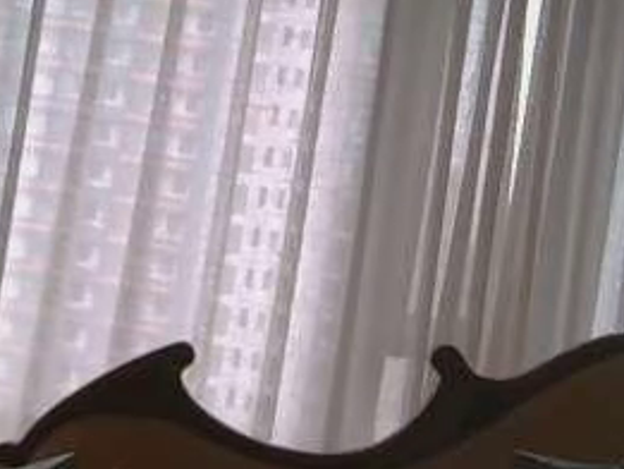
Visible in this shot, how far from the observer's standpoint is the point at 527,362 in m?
2.541

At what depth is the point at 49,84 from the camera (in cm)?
248.6

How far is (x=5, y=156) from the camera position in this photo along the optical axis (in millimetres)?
2468

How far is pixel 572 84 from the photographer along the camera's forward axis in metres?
2.663

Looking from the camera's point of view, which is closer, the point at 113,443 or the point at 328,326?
the point at 113,443

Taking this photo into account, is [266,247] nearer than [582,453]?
No

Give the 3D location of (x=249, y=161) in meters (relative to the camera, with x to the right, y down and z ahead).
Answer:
(-0.169, -0.195, 2.534)

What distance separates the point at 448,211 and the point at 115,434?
1.157 m

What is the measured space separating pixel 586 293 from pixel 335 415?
769 millimetres

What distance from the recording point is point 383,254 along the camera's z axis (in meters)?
2.565

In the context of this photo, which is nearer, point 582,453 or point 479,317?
point 582,453

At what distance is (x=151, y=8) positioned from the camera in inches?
99.31

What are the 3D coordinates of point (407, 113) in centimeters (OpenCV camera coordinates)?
(25.6, -32.7, 259.1)

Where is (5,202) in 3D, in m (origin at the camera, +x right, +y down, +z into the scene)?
(-0.814, -0.086, 2.458)

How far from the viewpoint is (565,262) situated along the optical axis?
263.2cm

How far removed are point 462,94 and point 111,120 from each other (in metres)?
0.956

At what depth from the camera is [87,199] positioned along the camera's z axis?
8.144ft

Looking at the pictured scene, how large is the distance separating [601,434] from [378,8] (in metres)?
1.285

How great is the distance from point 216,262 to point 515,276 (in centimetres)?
81.5

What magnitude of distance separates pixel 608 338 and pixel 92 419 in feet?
3.556

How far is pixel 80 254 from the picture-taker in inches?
97.41
